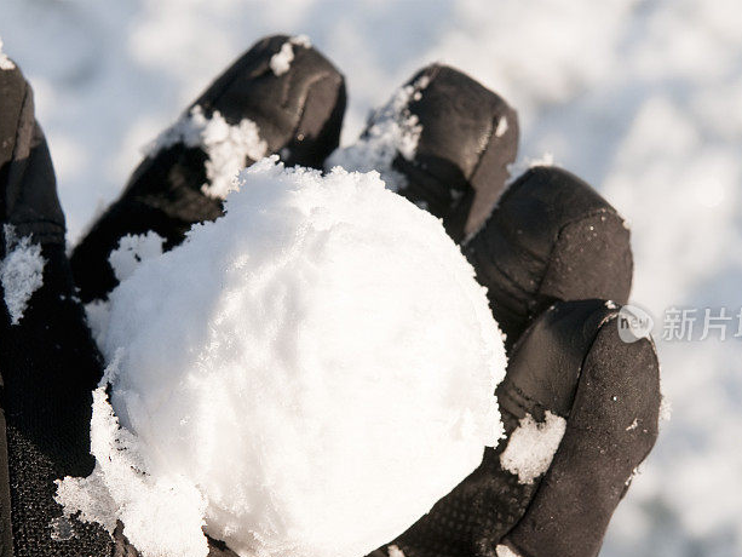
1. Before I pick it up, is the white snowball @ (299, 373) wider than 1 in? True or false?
True
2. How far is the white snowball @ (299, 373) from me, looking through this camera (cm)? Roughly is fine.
17
